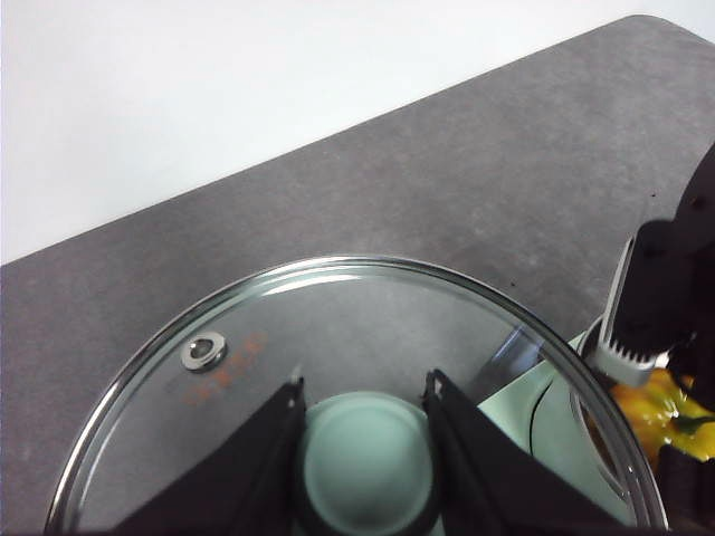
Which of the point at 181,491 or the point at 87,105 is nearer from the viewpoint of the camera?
the point at 181,491

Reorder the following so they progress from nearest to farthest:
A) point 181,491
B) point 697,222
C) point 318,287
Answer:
point 181,491 → point 318,287 → point 697,222

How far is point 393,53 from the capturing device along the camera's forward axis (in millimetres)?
604

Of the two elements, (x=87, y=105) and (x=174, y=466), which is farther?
(x=87, y=105)

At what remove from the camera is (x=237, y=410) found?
14.8 cm

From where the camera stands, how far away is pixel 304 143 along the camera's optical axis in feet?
2.030

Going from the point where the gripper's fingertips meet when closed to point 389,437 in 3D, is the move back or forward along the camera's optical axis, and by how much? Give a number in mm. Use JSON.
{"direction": "back", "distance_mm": 25}

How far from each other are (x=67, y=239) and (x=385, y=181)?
340mm

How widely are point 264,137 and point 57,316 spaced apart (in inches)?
10.90

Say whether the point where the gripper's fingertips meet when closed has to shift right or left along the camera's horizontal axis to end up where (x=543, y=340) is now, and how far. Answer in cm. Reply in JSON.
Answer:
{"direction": "right", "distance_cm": 5.4}

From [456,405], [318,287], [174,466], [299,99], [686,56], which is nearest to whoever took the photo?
[456,405]

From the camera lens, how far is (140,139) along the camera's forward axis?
0.488m

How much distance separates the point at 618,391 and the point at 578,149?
404 millimetres

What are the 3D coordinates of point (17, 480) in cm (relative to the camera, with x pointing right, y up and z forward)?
(-26.0, -15.8, 37.7)

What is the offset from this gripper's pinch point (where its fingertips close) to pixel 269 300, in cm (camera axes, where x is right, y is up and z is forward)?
(-3.2, 1.9, 3.8)

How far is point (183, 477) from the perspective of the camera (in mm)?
79

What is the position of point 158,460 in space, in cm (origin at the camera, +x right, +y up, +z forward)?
(-5.6, -5.2, 13.8)

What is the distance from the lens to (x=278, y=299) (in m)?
0.162

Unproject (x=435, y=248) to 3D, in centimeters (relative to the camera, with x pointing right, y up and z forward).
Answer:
(7.2, 2.1, 52.5)

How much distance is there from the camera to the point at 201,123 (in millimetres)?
516

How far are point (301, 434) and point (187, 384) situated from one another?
0.054 metres

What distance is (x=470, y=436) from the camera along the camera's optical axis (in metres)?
0.089

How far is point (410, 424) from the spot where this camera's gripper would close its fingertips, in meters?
0.025

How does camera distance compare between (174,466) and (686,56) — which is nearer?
(174,466)

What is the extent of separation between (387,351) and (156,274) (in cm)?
24.8

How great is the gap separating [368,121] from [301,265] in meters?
0.520

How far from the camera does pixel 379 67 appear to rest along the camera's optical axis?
60.6 cm
